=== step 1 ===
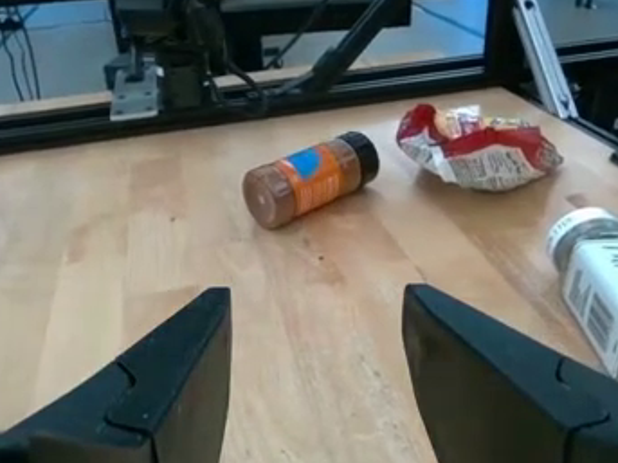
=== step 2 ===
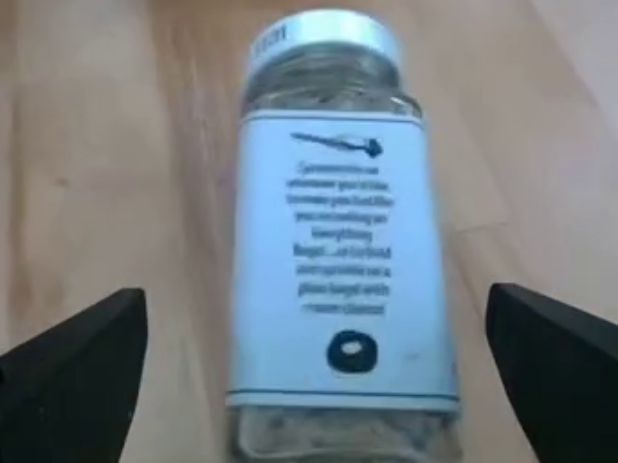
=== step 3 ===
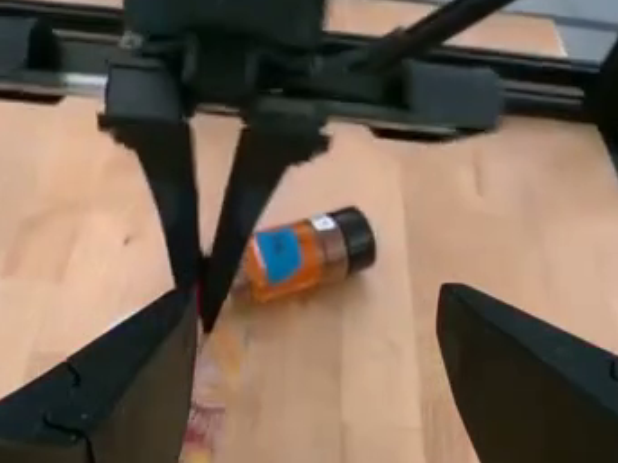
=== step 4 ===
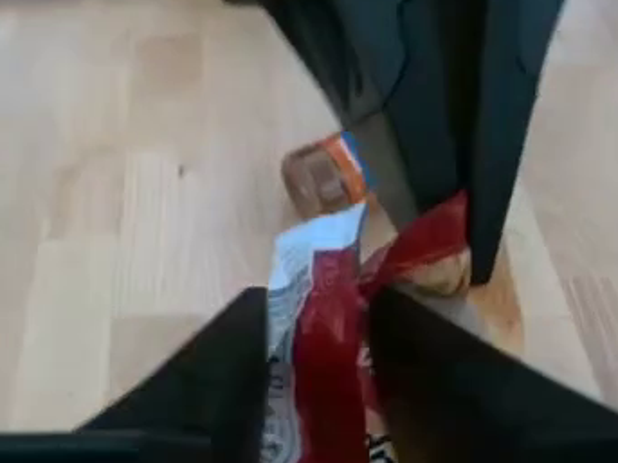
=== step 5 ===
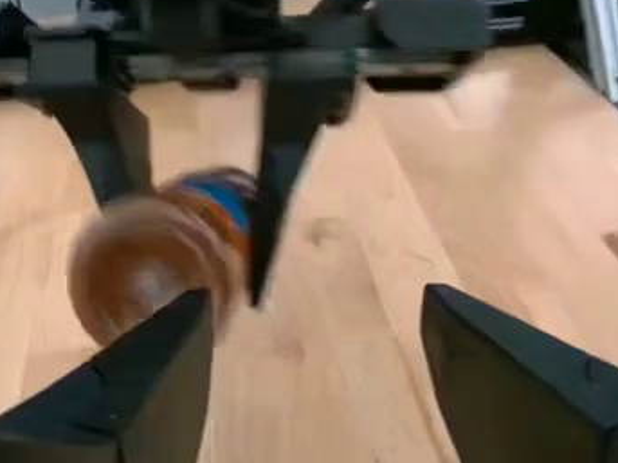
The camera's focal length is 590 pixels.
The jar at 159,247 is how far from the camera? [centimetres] 14.8 cm
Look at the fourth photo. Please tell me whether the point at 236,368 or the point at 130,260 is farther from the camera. the point at 130,260
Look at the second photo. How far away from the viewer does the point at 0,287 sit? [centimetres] 14.8 cm
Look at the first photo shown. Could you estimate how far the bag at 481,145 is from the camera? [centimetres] 40.3 cm
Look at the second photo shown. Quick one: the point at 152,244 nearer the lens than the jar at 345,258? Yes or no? no
